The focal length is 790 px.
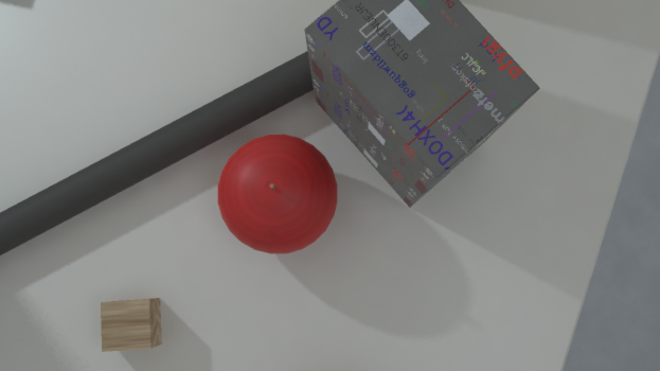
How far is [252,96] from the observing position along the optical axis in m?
0.515

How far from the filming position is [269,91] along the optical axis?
515 mm

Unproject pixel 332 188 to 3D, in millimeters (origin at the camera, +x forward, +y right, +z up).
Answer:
(483, 1, -2)

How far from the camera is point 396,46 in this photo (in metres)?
0.381

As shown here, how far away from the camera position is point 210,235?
20.87 inches

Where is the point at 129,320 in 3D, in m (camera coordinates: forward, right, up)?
(0.494, -0.124, -0.083)

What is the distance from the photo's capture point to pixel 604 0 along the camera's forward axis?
545 millimetres

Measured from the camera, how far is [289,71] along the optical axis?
516mm

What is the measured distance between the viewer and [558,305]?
1.709 ft

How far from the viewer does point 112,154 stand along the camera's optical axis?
517 millimetres

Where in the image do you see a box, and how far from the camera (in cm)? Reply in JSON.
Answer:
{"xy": [411, 74], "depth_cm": 38.0}

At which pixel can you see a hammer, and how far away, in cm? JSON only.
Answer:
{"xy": [51, 209], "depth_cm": 50.9}
